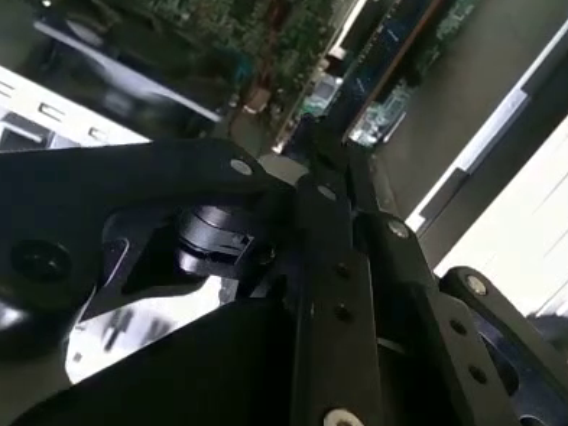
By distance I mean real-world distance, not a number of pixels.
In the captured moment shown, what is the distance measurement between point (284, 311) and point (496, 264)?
456 mm

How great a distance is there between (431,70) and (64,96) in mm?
248

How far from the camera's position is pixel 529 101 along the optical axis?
0.245 metres

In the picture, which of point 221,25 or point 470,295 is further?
point 221,25

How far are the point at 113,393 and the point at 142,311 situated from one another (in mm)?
476

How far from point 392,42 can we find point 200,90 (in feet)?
0.449

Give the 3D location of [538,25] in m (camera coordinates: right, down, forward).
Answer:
(0.133, -0.098, 0.287)

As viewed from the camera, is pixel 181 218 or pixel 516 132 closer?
pixel 181 218

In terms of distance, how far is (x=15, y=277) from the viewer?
0.068 meters

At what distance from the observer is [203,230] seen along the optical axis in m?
0.104

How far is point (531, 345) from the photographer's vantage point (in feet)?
0.332

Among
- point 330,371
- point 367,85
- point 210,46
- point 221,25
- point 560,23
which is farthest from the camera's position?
point 221,25

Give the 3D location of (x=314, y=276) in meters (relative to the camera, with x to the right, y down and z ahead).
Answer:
(0.005, 0.009, 0.087)

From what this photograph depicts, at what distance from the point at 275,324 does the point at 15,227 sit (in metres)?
0.039

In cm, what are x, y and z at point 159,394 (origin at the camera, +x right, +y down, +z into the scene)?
(-1.4, 2.1, 6.9)

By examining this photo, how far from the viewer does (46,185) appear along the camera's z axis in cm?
8.3

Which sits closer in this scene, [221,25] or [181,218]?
[181,218]

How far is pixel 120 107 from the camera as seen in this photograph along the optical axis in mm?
257

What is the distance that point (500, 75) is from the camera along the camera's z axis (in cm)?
30.1

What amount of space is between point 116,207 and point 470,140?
0.684 ft

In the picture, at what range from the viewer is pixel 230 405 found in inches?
2.84

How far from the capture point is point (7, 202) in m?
0.077

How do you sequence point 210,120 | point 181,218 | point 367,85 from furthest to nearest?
point 210,120
point 367,85
point 181,218
